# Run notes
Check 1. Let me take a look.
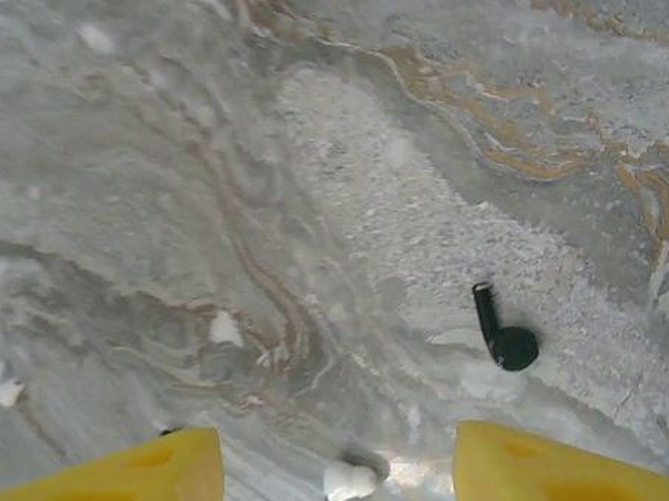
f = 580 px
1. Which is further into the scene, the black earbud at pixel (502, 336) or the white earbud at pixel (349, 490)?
The white earbud.
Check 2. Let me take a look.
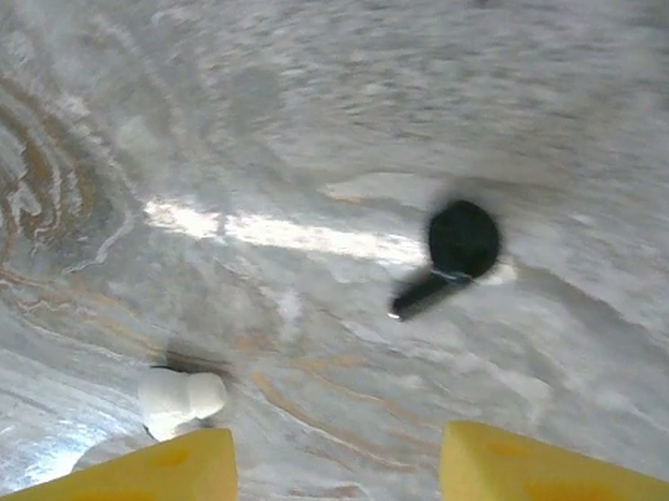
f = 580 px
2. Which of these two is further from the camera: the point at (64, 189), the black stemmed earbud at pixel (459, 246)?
The point at (64, 189).
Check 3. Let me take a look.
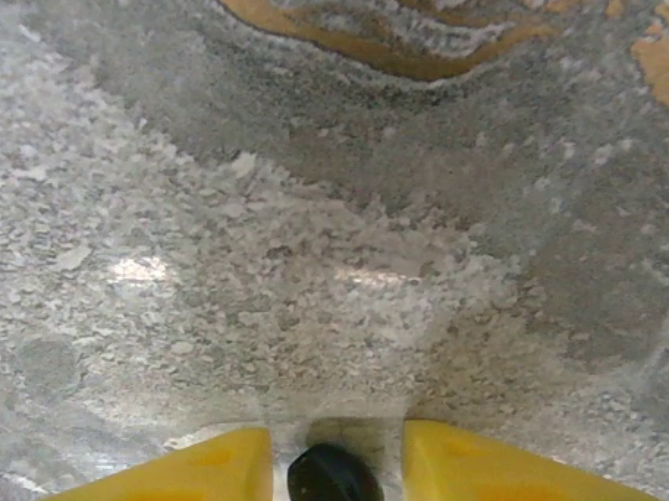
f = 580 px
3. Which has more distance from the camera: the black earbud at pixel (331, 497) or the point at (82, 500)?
The black earbud at pixel (331, 497).
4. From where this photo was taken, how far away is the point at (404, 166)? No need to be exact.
0.07 meters.
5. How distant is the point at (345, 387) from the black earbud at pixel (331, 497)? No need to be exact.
0.02 meters.
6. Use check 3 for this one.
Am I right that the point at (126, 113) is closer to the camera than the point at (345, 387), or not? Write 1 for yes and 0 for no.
1
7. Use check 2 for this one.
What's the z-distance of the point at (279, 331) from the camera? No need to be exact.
0.14 meters.
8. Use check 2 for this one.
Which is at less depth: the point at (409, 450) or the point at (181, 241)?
The point at (181, 241).
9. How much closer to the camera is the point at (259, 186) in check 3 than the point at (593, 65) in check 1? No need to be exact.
0.11 meters.
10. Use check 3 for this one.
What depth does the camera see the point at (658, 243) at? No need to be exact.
0.07 meters.
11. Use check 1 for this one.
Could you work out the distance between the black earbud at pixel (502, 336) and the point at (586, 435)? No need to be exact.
0.04 meters.
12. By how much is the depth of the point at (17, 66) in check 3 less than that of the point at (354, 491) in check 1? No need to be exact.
0.18 meters.
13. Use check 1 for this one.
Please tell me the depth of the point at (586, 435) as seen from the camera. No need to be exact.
0.20 meters.
